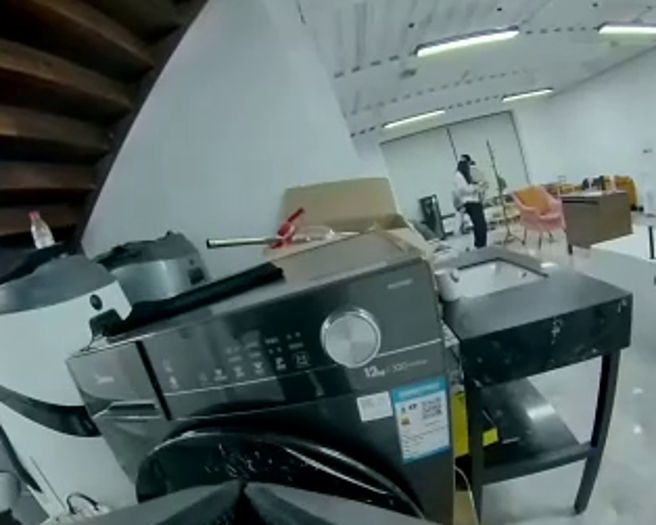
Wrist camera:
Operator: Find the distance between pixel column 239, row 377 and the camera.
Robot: about 1.3 feet
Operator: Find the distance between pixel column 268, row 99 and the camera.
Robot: about 6.4 feet
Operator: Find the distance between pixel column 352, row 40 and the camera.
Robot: about 11.6 feet
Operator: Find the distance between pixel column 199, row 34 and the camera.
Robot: about 5.8 feet
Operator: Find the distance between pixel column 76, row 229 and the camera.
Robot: about 6.0 feet
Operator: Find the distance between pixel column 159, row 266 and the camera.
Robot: about 4.5 feet
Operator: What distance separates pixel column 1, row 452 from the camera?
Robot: about 1.7 feet
